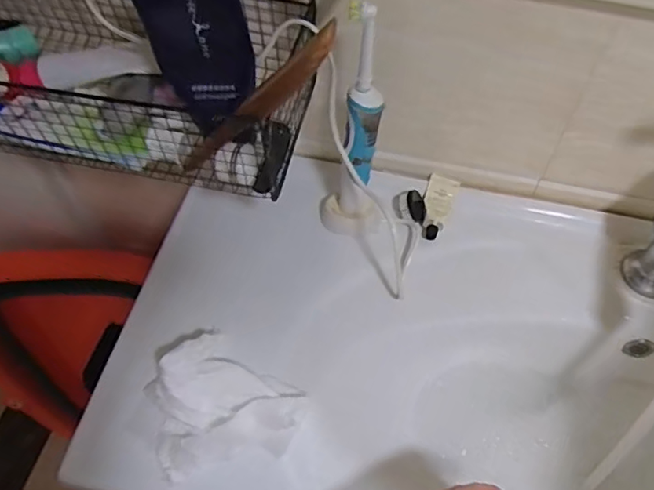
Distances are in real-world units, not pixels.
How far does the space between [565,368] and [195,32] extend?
0.48 m

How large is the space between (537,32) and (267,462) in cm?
42.9

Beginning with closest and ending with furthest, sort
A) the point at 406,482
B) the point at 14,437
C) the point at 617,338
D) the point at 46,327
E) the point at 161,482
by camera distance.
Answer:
the point at 161,482 < the point at 406,482 < the point at 617,338 < the point at 46,327 < the point at 14,437

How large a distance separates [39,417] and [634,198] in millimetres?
1104

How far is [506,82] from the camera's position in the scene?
516 mm

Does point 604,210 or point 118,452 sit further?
point 604,210

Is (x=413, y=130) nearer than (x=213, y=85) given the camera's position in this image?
No

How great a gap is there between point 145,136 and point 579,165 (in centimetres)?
41.3

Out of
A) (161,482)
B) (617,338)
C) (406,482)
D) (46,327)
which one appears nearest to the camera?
(161,482)

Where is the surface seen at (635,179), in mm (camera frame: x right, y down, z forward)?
(320, -67, 550)

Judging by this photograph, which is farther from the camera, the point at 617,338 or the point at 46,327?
the point at 46,327

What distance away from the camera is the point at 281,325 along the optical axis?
534 millimetres

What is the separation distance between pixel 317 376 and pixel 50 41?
40.9cm

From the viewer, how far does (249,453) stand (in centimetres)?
45.2

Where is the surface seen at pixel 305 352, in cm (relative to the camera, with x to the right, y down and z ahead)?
(-2.0, 10.4, 52.4)

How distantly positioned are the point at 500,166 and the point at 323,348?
0.27 metres

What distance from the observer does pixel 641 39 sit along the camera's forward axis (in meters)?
0.43

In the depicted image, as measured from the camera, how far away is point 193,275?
1.780 ft

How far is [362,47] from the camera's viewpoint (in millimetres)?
433

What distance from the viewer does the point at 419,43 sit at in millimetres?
500

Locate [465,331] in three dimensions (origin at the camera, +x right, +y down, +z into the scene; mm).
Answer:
(146, 91, 562)

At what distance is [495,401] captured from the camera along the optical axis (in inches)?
21.92

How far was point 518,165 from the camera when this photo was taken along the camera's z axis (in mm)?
574
